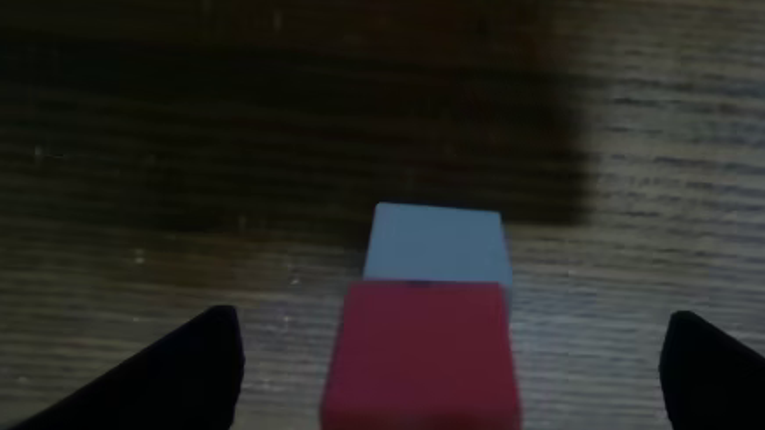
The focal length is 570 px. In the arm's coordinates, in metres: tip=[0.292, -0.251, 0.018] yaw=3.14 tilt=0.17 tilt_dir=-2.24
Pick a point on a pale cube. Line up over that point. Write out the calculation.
Pale cube: pixel (441, 244)
Going straight down, the gripper lands at: (439, 256)
Gap right in the picture ~ 0.000 m
Gap up in the picture ~ 0.011 m
Picture right, in the arm's axes = (cos(yaw), sin(yaw)) = (cos(3.14), sin(3.14)) = (-1.000, 0.002)
Picture up, in the arm's axes = (-sin(yaw), cos(yaw)) = (-0.002, -1.000)
Move = gap right * picture right + gap up * picture up = 0.000 * (-1.000, 0.002) + 0.011 * (-0.002, -1.000) = (0.000, -0.011) m
Target = tip + move = (0.292, -0.251) + (0.000, -0.011) = (0.292, -0.262) m
Distance to move = sqrt(0.000**2 + (-0.011)**2) = 0.011 m
Lined up to begin with (within 0.02 m)? 0.011 < 0.02, so yes
